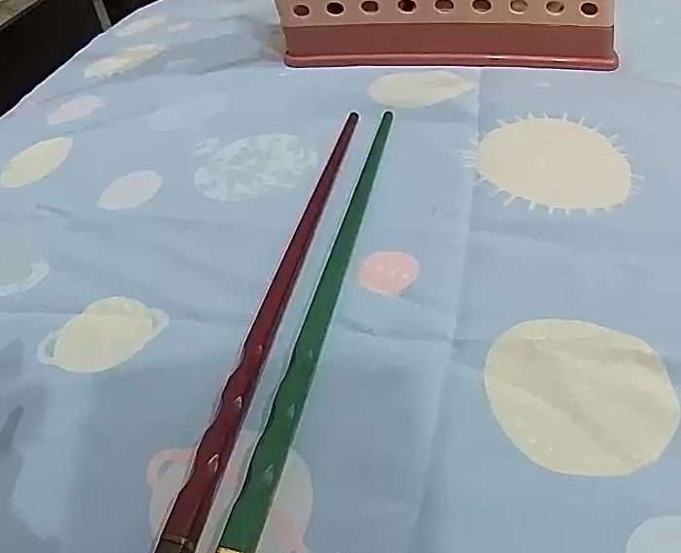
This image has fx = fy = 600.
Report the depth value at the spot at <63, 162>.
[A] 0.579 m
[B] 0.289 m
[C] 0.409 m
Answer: B
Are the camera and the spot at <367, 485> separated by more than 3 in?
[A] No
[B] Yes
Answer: B
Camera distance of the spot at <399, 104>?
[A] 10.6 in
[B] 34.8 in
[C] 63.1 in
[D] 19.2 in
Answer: A
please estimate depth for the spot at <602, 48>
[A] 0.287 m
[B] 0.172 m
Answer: A
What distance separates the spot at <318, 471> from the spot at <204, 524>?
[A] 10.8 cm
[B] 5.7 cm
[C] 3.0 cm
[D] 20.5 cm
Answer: C
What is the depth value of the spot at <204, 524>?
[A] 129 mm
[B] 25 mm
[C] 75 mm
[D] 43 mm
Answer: A
